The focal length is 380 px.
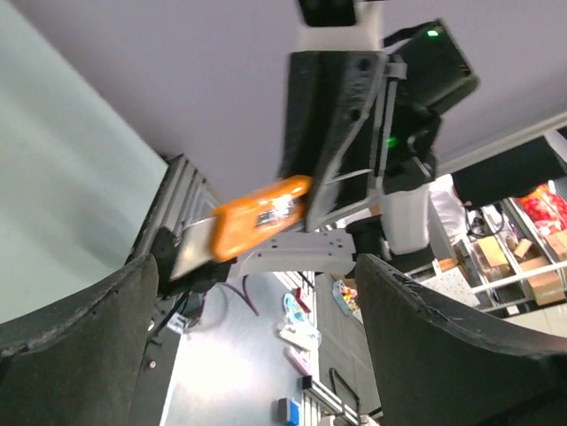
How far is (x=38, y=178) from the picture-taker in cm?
49.3

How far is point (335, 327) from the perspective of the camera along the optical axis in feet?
9.89

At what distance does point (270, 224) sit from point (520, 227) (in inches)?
179.41

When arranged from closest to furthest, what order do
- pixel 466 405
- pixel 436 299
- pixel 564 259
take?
pixel 466 405 < pixel 436 299 < pixel 564 259

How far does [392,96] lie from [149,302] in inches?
8.71

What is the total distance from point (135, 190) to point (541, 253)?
422.0 cm

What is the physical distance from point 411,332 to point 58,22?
760 millimetres

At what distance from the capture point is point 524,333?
7.5 centimetres

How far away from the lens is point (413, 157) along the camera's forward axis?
368 millimetres

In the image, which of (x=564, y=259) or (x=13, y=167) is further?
(x=564, y=259)

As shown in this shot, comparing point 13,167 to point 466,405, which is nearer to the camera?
point 466,405

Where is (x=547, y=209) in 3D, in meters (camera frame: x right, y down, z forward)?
(2.701, -0.031, 4.040)

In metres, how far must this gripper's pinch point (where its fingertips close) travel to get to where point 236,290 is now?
0.68

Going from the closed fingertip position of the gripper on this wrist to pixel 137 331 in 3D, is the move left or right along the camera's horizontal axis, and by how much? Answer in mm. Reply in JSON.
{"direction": "left", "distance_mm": 36}

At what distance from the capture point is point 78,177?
55.6 centimetres

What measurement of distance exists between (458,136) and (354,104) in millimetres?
627

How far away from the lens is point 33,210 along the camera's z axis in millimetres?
469

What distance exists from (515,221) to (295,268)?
425.6 centimetres

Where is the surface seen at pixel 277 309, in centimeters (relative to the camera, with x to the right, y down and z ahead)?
(-1.6, 23.5, 93.0)

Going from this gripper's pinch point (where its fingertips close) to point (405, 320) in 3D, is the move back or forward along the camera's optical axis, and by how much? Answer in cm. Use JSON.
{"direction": "back", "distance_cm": 5.2}

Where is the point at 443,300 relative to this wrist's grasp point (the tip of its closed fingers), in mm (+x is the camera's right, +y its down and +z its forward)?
(52, 4, -50)

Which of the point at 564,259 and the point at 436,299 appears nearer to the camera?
the point at 436,299

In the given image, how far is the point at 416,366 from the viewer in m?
0.09

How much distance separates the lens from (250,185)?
86.9cm

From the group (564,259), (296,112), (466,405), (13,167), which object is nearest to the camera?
(466,405)

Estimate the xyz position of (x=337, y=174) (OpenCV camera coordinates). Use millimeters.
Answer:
(35, -25, 251)

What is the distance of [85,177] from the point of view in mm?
567
